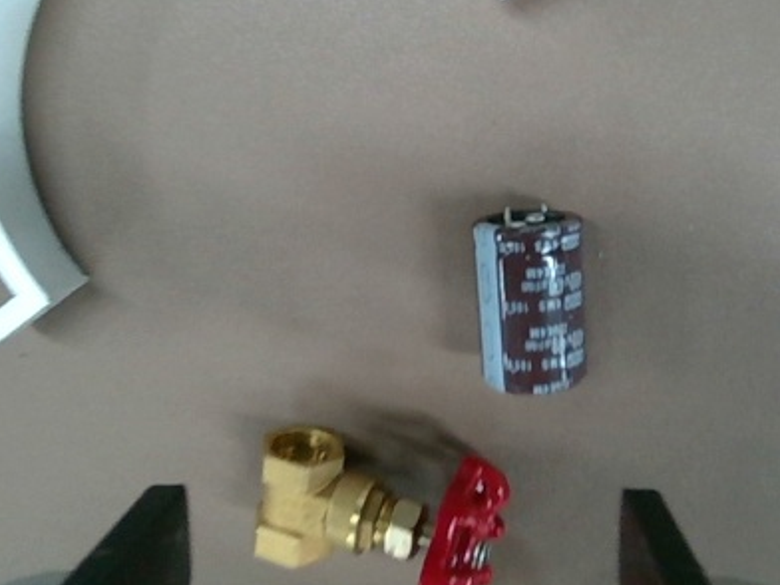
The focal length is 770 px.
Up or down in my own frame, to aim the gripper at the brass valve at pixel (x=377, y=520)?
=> In the tool frame, the vertical direction toward the brass valve at pixel (x=377, y=520) is down.
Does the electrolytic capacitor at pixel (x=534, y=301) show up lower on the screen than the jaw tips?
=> No.
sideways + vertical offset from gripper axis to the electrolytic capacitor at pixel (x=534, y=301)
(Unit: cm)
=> You'd move 3.2 cm to the right and 4.3 cm up.
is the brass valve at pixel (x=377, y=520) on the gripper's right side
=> no
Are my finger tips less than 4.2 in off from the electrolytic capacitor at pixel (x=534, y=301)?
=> yes
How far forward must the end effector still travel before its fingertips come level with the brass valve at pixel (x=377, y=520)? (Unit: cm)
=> Something like 5.7 cm.
